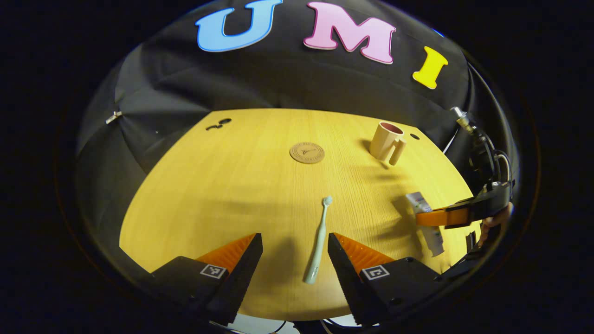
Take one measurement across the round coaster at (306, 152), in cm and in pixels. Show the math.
True size ≈ 8.4 cm
Opposite edges: (289, 152), (324, 152)
Size in the image = 324 - 289 = 35 px
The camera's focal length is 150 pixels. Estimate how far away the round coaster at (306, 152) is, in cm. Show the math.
Depth = focal length × true size / size in the image = 150 × 8.4 / 35 = 36.0 cm
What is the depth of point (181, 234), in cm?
17.0
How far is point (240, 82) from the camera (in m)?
0.430
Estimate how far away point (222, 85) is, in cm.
42.3
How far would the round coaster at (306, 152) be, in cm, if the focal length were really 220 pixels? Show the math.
Depth = focal length × true size / size in the image = 220 × 8.4 / 35 = 52.8 cm
